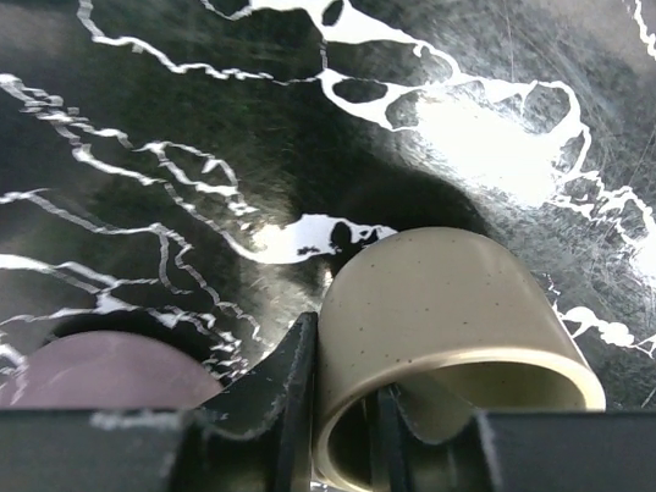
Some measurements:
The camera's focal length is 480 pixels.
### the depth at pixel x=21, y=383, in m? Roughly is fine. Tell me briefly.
The scene depth at pixel x=21, y=383 is 0.15 meters.

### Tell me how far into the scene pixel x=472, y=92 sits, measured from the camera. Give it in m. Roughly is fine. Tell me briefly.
The distance from the camera to pixel x=472, y=92 is 0.13 meters.

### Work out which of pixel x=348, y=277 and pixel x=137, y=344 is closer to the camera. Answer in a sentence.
Between pixel x=348, y=277 and pixel x=137, y=344, the lens is nearest to pixel x=348, y=277.

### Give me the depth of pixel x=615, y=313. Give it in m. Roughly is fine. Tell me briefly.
The scene depth at pixel x=615, y=313 is 0.16 meters.

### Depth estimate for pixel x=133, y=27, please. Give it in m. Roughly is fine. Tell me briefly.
The camera is separated from pixel x=133, y=27 by 0.13 meters.

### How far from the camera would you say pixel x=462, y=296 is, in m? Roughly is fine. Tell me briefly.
The distance from the camera to pixel x=462, y=296 is 0.11 meters.

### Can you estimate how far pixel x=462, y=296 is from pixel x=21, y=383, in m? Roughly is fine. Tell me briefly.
Between pixel x=21, y=383 and pixel x=462, y=296, the distance is 0.14 meters.

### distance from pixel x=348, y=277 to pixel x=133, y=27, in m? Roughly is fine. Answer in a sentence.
Measured point to point, pixel x=348, y=277 and pixel x=133, y=27 are 0.09 meters apart.

